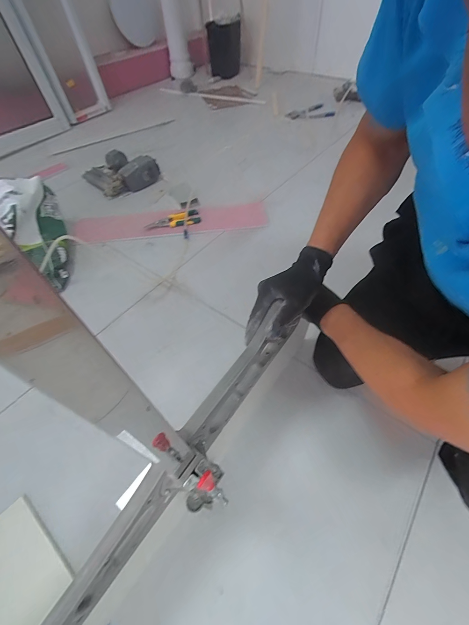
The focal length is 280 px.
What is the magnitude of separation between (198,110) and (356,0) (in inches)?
35.62

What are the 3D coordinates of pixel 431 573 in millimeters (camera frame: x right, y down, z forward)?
(314, 417, 454)

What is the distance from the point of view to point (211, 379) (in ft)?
2.284

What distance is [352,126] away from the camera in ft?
4.423

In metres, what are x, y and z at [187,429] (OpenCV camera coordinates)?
(-0.057, 0.141, 0.342)

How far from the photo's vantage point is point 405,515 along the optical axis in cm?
50.6

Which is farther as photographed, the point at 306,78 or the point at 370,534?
the point at 306,78

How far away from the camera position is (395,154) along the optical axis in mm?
375

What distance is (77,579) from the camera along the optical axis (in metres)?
0.278

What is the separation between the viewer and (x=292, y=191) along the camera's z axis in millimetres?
1126

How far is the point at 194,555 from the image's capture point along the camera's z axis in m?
0.481

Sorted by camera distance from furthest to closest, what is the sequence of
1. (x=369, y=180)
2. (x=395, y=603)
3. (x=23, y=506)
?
(x=23, y=506)
(x=395, y=603)
(x=369, y=180)

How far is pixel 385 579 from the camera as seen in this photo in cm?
45.7

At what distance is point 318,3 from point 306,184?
3.526ft

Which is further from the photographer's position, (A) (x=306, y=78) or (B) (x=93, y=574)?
(A) (x=306, y=78)

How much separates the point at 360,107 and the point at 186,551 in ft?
5.998

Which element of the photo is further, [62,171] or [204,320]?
[62,171]

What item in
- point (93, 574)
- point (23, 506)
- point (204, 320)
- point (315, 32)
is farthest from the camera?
point (315, 32)

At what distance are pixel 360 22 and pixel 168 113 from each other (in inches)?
42.62

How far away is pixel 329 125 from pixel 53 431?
158.7 cm

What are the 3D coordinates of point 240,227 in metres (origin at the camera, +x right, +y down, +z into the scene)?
(0.021, -0.305, 1.025)

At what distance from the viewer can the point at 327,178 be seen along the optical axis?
1169mm

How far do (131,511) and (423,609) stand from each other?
0.484 metres
